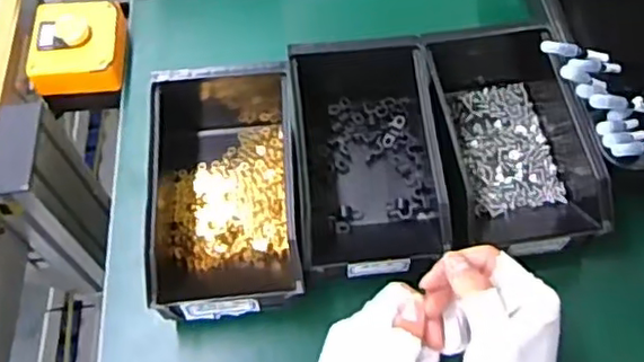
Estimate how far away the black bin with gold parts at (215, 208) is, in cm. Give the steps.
Endpoints: (210, 70), (227, 318)
Real size ~ 18.7 cm
Size in the image = sqrt((227 - 210)**2 + (318 - 70)**2) = 249 px
Focal length ~ 680 px
Depth = focal length * real size / size in the image = 680 * 18.7 / 249 = 51.1 cm
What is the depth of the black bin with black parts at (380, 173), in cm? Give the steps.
Endpoints: (369, 41), (388, 277)
Real size ~ 18.2 cm
Size in the image = sqrt((388 - 369)**2 + (277 - 41)**2) = 237 px
Depth = focal length * real size / size in the image = 680 * 18.2 / 237 = 52.2 cm
